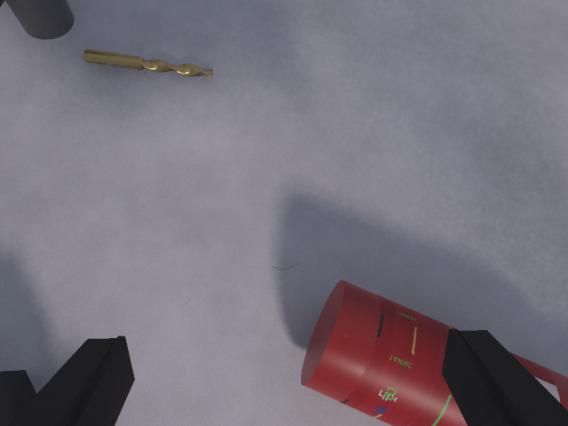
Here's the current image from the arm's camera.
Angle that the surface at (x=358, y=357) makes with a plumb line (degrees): 73
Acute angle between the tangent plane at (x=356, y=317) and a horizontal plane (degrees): 17
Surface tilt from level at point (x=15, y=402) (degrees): 90
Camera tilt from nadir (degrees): 21
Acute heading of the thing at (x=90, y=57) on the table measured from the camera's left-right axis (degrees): 5
